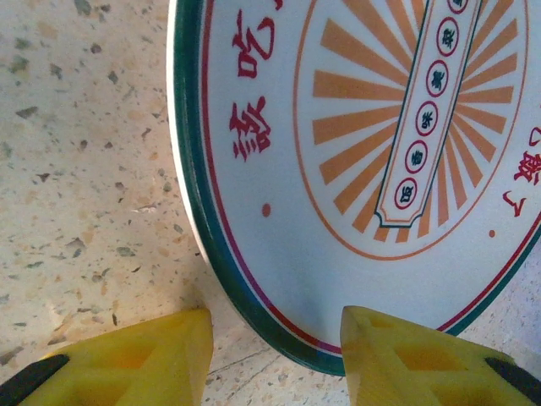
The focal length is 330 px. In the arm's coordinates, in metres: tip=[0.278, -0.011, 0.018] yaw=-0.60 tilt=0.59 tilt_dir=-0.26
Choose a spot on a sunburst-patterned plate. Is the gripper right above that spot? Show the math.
Sunburst-patterned plate: pixel (356, 139)
Where the gripper would land: (274, 323)
Offset right in the picture ≈ 0.029 m
Offset up in the picture ≈ 0.050 m
Picture right, in the arm's axes = (cos(yaw), sin(yaw)) = (cos(-0.60), sin(-0.60)) = (0.825, -0.565)
Picture up, in the arm's axes = (-sin(yaw), cos(yaw)) = (0.565, 0.825)
Move = offset right · picture right + offset up · picture up = 0.029 · (0.825, -0.565) + 0.050 · (0.565, 0.825) = (0.052, 0.025) m
Goal = tip + move = (0.278, -0.011) + (0.052, 0.025) = (0.330, 0.014) m
Length of the move = √(0.052² + 0.025²) = 0.058 m
Lined up (within 0.02 m)? 0.058 ≥ 0.02, so no
